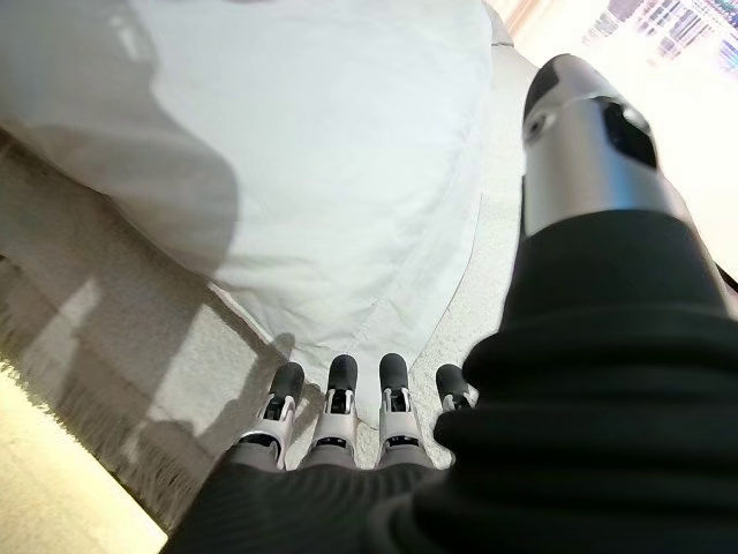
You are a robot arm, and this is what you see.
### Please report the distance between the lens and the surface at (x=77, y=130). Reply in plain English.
Its depth is about 24.9 centimetres.

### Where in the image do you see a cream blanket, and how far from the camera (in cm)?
(x=126, y=334), 27.2 centimetres

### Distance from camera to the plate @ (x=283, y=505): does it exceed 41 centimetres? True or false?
I don't see any plate in this image.

